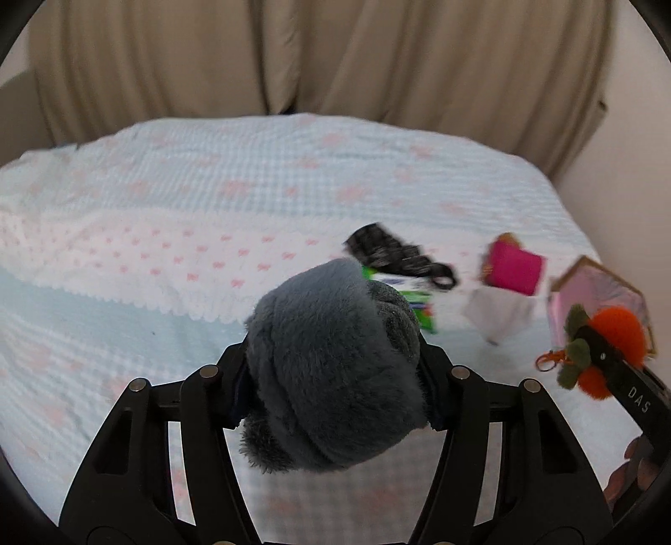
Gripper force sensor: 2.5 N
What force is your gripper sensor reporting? My gripper force sensor reads 2.5 N.
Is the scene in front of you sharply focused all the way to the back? No, the picture is rather soft, and the bed and curtain look a bit blurry.
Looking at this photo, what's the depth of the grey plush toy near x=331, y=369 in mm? 69
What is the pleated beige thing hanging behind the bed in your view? A curtain
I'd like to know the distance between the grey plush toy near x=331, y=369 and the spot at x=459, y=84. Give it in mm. 838
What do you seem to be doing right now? Gripping and moving a soft item over a bed
